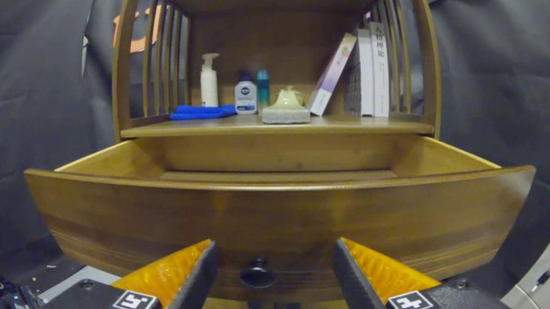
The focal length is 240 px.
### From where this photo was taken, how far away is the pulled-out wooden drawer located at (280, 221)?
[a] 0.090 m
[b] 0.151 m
b

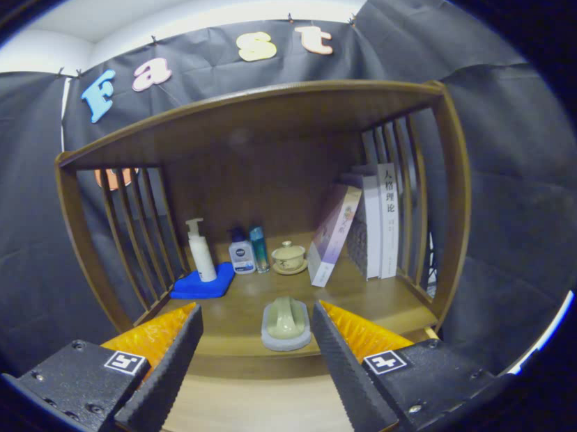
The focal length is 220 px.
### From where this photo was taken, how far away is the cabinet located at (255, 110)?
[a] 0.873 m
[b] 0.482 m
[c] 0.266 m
c

